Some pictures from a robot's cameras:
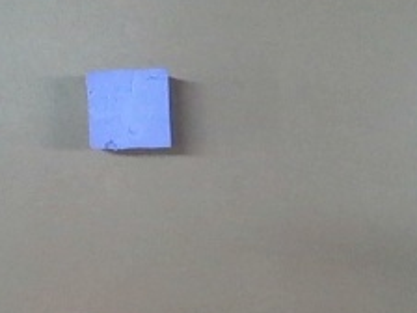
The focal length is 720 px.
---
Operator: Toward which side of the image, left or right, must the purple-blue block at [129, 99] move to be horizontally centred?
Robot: right
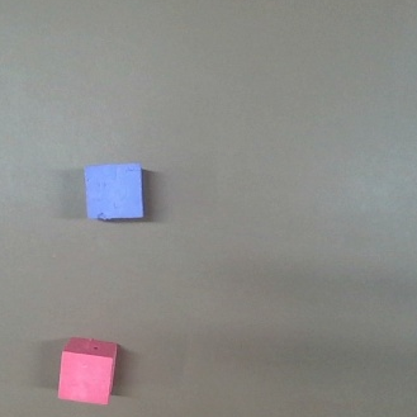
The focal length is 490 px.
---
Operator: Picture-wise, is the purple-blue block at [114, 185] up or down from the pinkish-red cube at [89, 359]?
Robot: up
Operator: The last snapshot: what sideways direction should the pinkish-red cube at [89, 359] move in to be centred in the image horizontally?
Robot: right
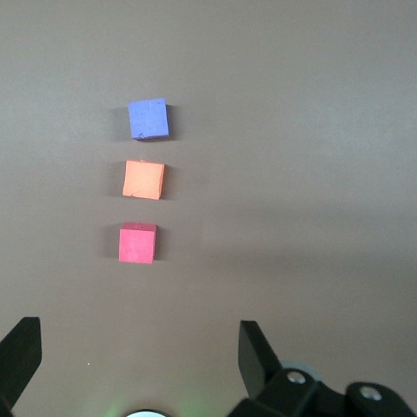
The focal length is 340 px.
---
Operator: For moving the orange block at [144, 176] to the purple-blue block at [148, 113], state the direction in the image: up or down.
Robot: up
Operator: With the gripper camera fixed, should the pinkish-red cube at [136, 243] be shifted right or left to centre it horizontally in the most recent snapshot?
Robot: right
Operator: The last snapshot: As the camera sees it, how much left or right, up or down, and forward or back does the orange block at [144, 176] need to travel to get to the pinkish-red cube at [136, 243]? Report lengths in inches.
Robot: left 0.6 inches / down 4.6 inches / forward 0.8 inches
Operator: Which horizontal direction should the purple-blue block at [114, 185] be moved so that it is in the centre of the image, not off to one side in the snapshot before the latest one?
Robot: right
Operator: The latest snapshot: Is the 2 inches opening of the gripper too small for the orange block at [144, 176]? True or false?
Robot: true
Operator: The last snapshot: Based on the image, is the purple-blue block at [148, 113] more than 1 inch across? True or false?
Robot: true
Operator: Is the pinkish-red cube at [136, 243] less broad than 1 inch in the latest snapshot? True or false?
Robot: false
